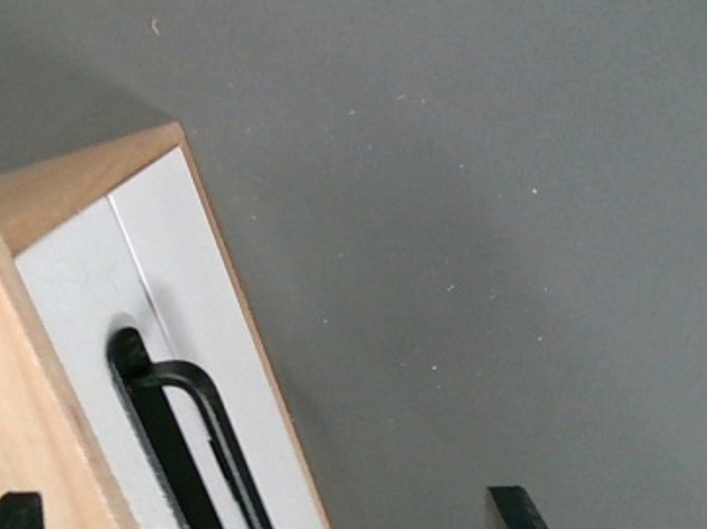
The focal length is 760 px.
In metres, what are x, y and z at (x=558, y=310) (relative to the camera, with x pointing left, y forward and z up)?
(-0.123, 0.464, -0.027)

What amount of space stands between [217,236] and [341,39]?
0.140 metres

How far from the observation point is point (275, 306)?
0.485 metres

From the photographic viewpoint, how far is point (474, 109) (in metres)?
0.424

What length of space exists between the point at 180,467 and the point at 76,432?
7.2 centimetres

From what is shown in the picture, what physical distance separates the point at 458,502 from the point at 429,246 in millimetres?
189

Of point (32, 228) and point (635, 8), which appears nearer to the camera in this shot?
point (32, 228)

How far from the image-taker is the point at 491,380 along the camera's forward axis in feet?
1.597

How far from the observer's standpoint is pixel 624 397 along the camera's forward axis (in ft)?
1.575

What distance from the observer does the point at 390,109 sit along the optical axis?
0.430m

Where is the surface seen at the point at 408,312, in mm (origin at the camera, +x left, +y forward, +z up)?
(-33, 476, -30)

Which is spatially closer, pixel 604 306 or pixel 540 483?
pixel 604 306

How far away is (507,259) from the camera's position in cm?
45.5

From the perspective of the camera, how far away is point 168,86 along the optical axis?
440 millimetres

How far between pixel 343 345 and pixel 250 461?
0.099 m

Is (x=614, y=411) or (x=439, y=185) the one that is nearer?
(x=439, y=185)

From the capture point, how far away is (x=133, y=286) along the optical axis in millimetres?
348

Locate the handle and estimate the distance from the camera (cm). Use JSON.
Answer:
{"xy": [195, 502], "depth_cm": 35.0}

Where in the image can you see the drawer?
(223, 362)
